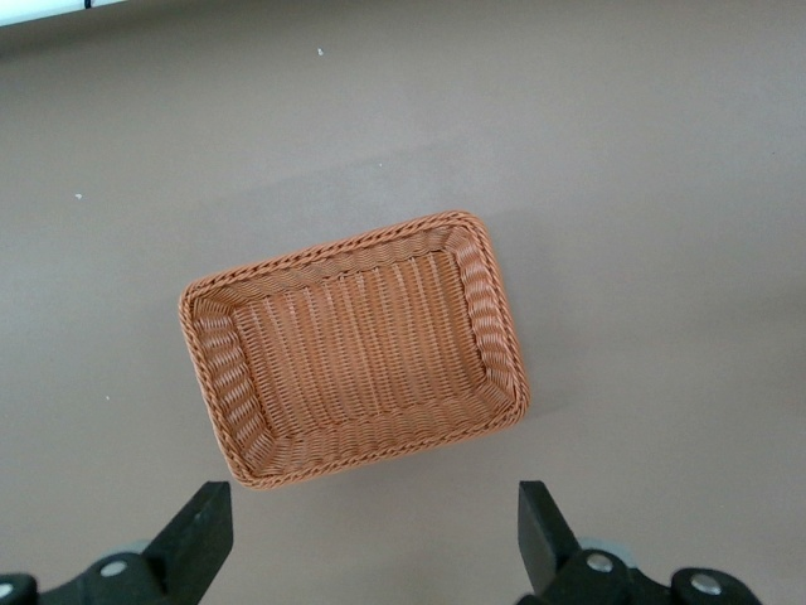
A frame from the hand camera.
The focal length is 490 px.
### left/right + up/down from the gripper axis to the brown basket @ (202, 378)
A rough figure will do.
It's 21 cm left and 5 cm down in the gripper's frame.

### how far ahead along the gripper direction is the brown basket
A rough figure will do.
Approximately 36 cm.

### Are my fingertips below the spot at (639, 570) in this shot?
No.

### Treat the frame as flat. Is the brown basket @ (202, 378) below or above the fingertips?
In the frame, the brown basket @ (202, 378) is above the fingertips.

